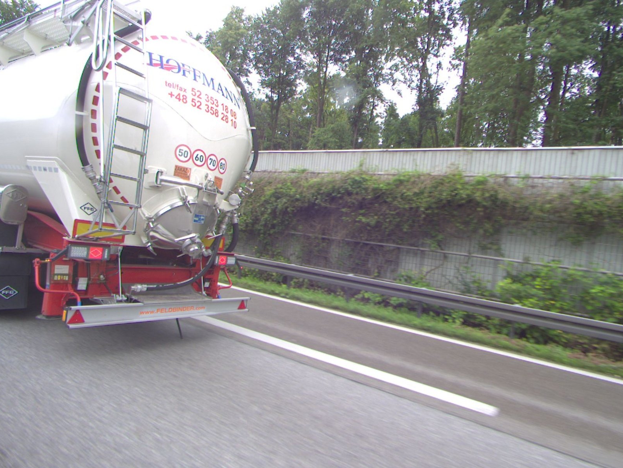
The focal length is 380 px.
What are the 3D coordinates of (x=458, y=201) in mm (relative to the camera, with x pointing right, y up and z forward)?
(3743, 797, 9566)

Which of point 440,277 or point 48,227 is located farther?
point 440,277

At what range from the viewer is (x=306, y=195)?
1241 centimetres

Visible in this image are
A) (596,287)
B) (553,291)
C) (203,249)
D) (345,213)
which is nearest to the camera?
(203,249)

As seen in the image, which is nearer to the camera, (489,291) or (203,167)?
(203,167)

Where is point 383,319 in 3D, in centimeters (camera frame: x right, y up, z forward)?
(163, -186, 856)

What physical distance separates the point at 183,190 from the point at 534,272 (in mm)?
8384

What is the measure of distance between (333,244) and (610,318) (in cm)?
759

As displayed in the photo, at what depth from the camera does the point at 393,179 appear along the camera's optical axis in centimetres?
1065

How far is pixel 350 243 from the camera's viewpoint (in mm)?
12183

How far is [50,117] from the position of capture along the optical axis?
4.18 m

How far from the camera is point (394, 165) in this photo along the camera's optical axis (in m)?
11.5

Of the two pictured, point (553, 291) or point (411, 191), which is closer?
point (553, 291)

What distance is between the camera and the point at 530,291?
28.0 ft

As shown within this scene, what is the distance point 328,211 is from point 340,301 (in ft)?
10.8

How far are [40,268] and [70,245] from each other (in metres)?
0.48

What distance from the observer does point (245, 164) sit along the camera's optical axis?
4205 millimetres

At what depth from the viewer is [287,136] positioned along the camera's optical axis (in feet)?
16.4

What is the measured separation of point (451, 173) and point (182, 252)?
7680mm

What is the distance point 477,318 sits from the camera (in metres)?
9.39

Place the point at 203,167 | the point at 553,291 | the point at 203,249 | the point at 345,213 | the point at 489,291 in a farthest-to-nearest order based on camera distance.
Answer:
the point at 345,213, the point at 489,291, the point at 553,291, the point at 203,249, the point at 203,167

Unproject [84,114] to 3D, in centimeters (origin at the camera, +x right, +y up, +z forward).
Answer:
(-211, 107, 377)

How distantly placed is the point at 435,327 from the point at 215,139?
6.04 metres
